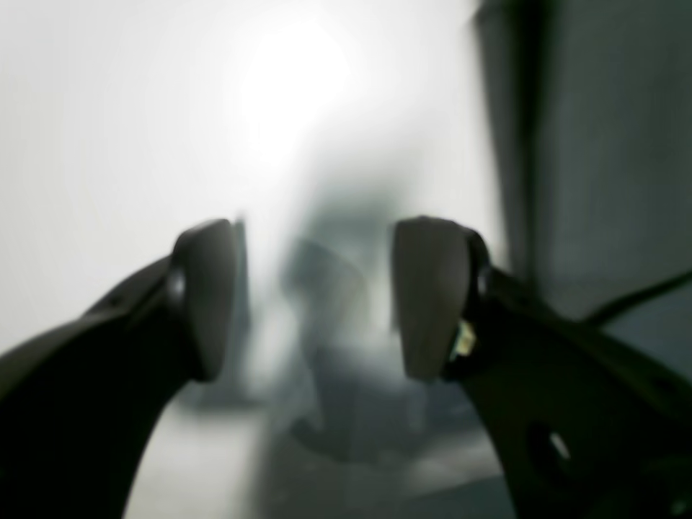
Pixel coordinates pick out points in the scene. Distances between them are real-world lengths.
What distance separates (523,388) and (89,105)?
0.166 m

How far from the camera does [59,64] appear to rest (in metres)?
0.136

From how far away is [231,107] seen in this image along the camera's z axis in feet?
0.463

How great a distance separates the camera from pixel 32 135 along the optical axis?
0.143m

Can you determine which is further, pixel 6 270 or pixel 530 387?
pixel 6 270

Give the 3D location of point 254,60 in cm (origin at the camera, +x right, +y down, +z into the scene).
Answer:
(-3.2, -7.0, 13.6)

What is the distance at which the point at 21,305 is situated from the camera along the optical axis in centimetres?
16.4

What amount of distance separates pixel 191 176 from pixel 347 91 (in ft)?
0.218

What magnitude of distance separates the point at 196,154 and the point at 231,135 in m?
0.016

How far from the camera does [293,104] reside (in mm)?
141

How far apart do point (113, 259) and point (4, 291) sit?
5.4 centimetres

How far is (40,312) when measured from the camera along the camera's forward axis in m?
0.164

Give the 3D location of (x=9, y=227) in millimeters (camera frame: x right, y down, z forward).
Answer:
(-139, -13, 153)

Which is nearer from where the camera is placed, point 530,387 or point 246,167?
point 530,387

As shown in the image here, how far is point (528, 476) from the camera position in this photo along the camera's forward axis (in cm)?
7.7

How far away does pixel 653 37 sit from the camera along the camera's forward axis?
131mm

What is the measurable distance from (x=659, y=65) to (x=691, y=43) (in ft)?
0.036

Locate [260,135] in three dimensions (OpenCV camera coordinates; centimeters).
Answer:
(-3.2, -4.6, 14.4)

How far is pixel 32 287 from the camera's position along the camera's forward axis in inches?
6.36

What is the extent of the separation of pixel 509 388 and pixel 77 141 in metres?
0.166
